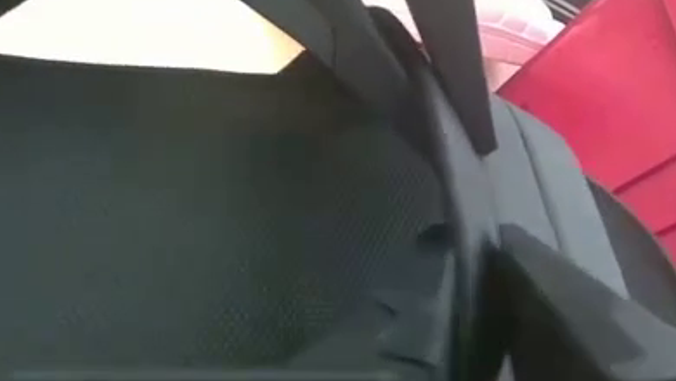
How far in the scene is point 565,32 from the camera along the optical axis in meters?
0.340

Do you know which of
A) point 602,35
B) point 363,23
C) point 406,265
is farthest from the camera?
point 602,35

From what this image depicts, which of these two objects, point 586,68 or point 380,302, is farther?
point 586,68

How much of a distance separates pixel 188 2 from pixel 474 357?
0.323 m

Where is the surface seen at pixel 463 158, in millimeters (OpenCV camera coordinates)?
(24, -6, 107)

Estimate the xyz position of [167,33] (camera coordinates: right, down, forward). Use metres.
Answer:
(-0.097, -0.091, 0.338)

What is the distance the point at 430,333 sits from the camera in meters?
0.065

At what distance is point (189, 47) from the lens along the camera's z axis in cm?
34.1

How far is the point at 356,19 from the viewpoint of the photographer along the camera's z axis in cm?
10.4

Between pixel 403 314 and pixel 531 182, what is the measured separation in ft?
0.216

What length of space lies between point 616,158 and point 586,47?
0.078 m

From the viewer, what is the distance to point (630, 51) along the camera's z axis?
0.285m

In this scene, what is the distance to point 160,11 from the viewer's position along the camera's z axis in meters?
0.343

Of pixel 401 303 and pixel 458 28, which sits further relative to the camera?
pixel 458 28

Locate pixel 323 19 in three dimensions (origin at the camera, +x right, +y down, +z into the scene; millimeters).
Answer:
(-2, -31, 104)

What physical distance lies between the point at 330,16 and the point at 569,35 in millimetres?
281

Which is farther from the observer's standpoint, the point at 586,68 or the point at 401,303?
the point at 586,68

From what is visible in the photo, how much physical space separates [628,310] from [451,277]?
26mm

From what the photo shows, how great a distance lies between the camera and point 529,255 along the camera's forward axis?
85mm

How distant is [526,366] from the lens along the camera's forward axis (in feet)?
0.269

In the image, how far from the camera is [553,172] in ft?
0.431

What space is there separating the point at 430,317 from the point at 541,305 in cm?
1.6

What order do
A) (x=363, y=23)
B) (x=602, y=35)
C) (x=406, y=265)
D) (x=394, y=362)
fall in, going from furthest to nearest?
(x=602, y=35) → (x=363, y=23) → (x=406, y=265) → (x=394, y=362)
